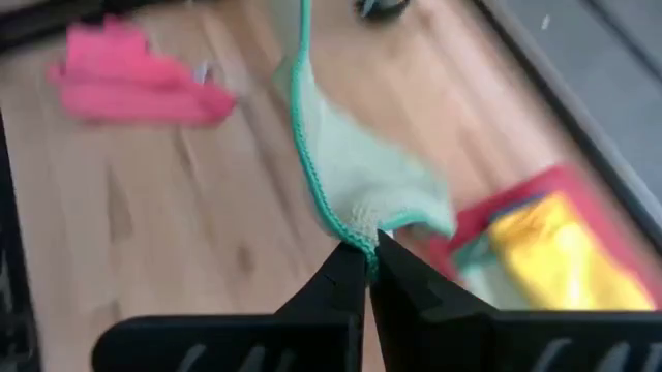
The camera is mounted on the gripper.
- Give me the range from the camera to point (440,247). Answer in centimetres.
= 42.0
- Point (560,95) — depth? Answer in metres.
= 0.482
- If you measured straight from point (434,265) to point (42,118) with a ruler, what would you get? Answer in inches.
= 23.0
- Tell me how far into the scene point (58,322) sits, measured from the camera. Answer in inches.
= 15.4
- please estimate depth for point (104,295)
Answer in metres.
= 0.402
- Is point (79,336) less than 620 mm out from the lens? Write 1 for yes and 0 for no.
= 1
